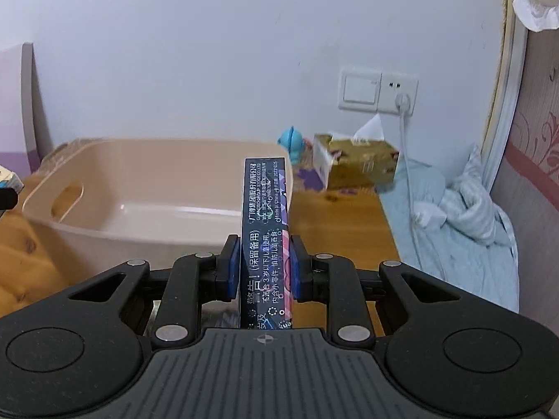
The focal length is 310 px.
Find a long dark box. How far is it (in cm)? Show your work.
Location: (265, 232)
Opposite edges: (241, 243), (288, 243)
Span in the image = 288 − 241 = 47 px
True span ≈ 2.0 cm
Depth = focal length × true span ÷ span in the image = 310 × 2.0 ÷ 47 = 13.2 cm
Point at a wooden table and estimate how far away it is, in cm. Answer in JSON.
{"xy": [11, 253], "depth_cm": 35.0}
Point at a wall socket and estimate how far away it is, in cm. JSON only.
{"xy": [378, 91], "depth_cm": 61.4}
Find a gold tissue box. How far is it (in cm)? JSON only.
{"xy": [358, 162], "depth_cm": 49.9}
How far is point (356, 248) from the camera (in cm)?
39.8
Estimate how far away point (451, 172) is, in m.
0.690
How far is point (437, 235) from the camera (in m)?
0.492
